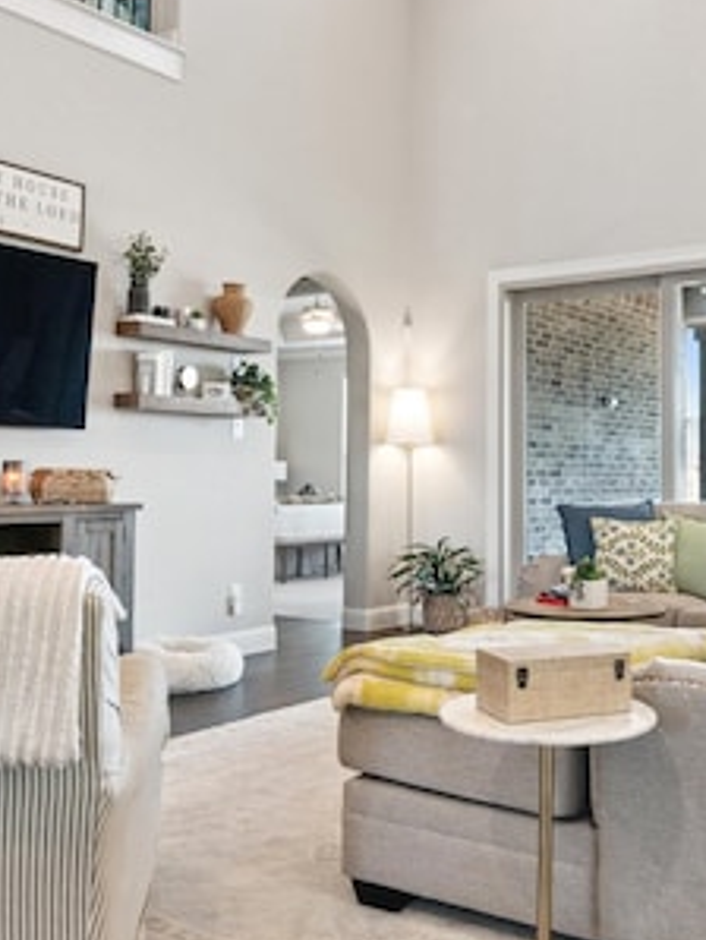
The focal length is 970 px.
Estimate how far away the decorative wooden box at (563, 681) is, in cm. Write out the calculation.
Edge pixels: (475, 686), (633, 686)
Real size ~ 26.7 cm
Size in pixels = 633 - 475 = 158 px
Depth = focal length * real size / size in pixels = 970 * 26.7 / 158 = 163.9 cm
